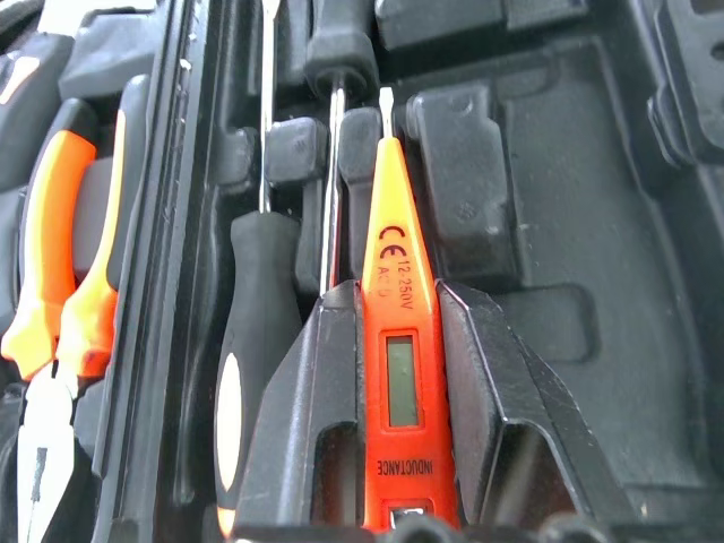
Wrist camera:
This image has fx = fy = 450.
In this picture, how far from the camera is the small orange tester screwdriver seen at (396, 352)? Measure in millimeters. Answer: Roughly 87 millimeters from the viewpoint.
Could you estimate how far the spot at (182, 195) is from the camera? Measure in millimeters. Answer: I'd say 129 millimeters.
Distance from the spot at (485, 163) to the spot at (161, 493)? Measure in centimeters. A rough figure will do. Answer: Straight line: 11 centimeters.
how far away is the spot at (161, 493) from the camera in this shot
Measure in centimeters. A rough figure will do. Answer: 11 centimeters, roughly.
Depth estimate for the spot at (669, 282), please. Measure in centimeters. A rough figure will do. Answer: Looks like 10 centimeters.
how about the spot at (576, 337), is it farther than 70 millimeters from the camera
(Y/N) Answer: Y
